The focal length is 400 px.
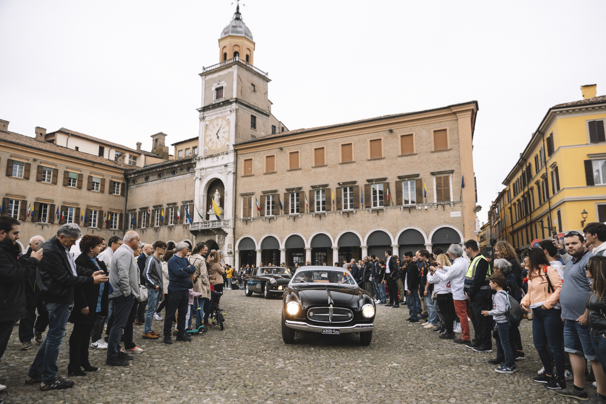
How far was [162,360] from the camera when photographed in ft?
20.9

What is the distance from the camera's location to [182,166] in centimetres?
3928

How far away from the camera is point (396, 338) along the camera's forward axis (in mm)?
8508

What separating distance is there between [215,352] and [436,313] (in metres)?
5.23

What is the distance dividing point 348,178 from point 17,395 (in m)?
26.6

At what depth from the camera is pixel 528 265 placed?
558 cm

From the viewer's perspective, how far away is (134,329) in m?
9.26

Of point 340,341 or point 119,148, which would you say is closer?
point 340,341

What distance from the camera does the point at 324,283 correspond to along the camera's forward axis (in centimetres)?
892

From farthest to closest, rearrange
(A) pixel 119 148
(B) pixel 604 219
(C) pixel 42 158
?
1. (A) pixel 119 148
2. (C) pixel 42 158
3. (B) pixel 604 219

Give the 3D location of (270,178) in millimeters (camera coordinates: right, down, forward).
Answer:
(-2755, -2011, 33438)

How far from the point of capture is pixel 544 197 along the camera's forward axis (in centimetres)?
3387

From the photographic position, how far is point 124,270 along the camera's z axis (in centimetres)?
604

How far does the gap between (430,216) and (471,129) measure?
24.9 feet

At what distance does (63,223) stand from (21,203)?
390 cm

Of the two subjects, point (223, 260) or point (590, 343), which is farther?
point (223, 260)

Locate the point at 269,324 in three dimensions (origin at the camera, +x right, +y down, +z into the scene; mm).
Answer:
(-870, 3164, 10220)

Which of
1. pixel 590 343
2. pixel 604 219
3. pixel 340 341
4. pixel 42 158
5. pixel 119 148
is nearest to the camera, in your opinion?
pixel 590 343

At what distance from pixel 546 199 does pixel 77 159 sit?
43.3 meters

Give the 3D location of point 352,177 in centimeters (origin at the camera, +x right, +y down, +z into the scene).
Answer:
(372, -182, 2984)

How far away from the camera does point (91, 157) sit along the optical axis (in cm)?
4316

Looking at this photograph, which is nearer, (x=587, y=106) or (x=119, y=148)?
(x=587, y=106)

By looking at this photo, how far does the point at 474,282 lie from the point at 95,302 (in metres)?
6.17
